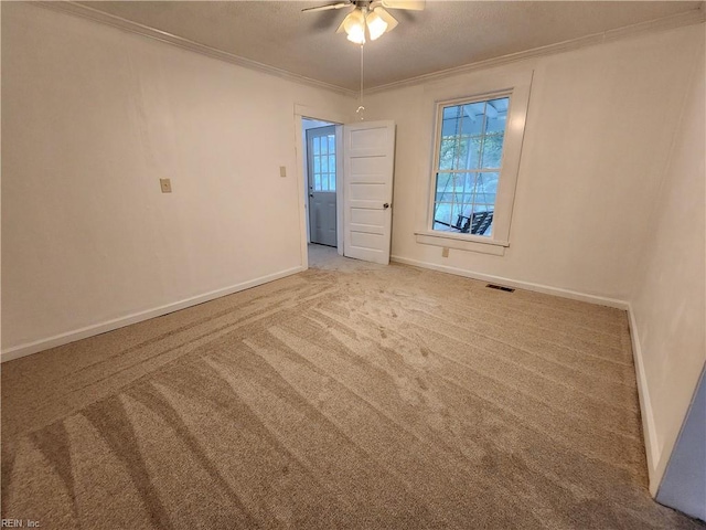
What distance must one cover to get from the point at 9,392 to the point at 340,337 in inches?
79.2

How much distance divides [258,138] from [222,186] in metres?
0.66

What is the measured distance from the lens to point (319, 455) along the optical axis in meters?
1.29

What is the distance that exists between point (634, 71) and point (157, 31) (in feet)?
12.4

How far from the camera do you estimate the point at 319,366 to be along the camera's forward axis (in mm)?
1890

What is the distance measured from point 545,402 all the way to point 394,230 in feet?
9.55

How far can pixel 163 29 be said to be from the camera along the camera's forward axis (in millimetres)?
2197

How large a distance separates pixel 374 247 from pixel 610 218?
2.59m

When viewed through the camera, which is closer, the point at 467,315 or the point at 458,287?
the point at 467,315

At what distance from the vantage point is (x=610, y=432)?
1.40m

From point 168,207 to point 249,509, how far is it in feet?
7.81

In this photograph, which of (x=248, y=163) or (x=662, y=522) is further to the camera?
(x=248, y=163)

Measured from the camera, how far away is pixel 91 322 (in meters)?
2.27

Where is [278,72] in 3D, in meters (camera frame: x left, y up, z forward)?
(0.79, 2.05, 3.04)

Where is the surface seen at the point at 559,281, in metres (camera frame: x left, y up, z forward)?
(-2.14, -0.17, 2.95)

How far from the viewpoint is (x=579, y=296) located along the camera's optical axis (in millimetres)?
2848

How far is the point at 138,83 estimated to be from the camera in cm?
221

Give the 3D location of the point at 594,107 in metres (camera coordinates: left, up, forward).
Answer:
(-2.11, 1.38, 2.50)

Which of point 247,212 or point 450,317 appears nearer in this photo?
point 450,317

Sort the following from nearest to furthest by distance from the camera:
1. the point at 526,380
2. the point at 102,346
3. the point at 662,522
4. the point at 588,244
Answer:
the point at 662,522
the point at 526,380
the point at 102,346
the point at 588,244

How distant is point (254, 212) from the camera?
3.16 m

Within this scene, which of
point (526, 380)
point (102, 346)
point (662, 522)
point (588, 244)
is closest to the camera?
point (662, 522)

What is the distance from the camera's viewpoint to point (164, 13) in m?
2.00
